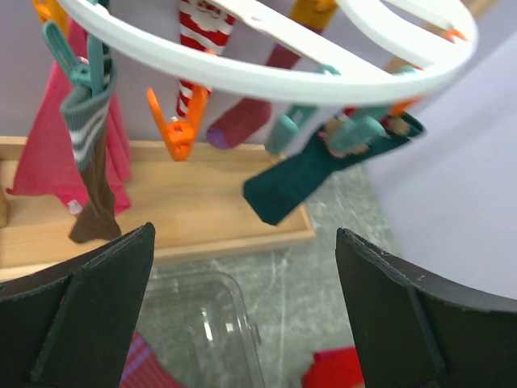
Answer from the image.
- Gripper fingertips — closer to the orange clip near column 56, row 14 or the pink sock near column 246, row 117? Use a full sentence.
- In the comparison of the orange clip near column 56, row 14 and the pink sock near column 246, row 117, the gripper's nearest is the orange clip.
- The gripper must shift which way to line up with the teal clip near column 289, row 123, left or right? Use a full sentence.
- Compared with the jaws, the teal clip near column 289, row 123 is off to the right.
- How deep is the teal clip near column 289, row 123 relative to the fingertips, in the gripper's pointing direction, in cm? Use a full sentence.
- Depth-wise, along the approach, the teal clip near column 289, row 123 lies in front of the fingers by 6.8 centimetres.
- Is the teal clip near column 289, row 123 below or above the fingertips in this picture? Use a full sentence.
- The teal clip near column 289, row 123 appears above the fingertips in the picture.
